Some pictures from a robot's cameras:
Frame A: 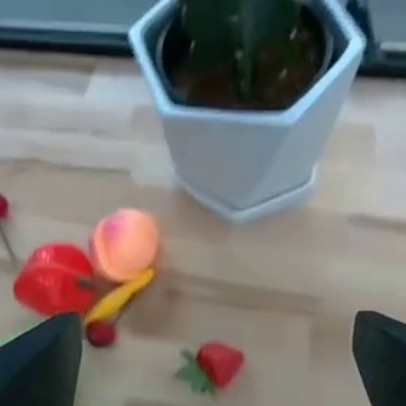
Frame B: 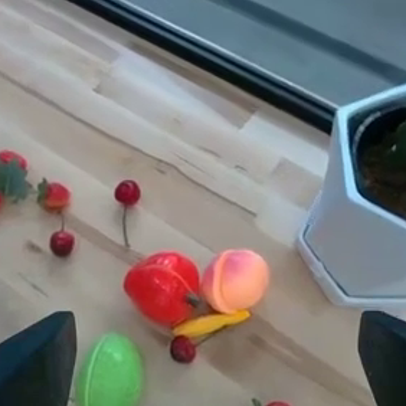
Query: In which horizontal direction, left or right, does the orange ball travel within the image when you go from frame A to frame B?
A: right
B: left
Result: A
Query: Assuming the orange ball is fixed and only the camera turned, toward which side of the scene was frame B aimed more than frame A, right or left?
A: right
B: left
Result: B
